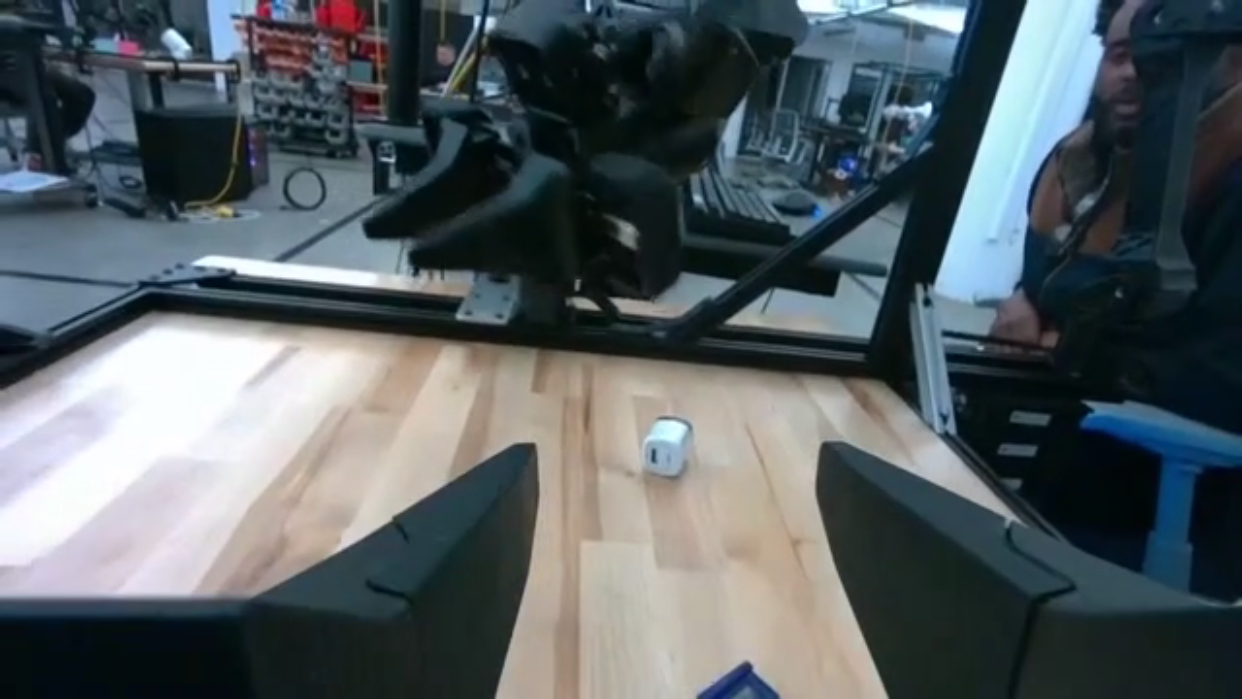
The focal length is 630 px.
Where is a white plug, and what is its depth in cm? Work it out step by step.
Location: (670, 437)
Endpoints: (667, 418), (667, 476)
Span in the image = 476 − 418 = 58 px
Actual span ≈ 4.1 cm
Distance = focal length × actual span ÷ span in the image = 630 × 4.1 ÷ 58 = 44.5 cm
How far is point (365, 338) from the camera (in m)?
0.589
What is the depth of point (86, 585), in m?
0.295
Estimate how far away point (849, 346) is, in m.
0.689
